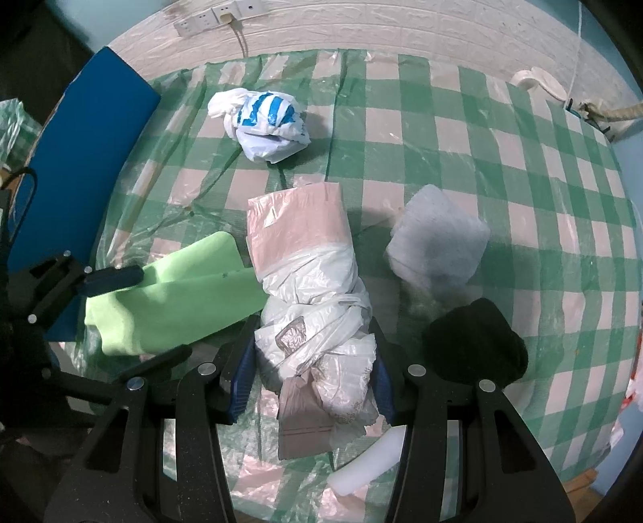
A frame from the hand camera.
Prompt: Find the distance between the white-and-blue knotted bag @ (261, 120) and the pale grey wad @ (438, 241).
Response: Around 12.7 cm.

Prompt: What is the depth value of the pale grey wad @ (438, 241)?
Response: Around 11.0 cm.

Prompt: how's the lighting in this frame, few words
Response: bright enough, with glare on the plastic

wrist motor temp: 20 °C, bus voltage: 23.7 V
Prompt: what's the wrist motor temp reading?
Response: The wrist motor temp reads 20 °C.

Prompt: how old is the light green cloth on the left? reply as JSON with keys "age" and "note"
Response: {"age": null, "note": "can't tell the cloth's age from a photo"}

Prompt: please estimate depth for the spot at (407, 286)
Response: Around 14.9 cm.

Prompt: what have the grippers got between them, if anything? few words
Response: a pink and white plastic bundle

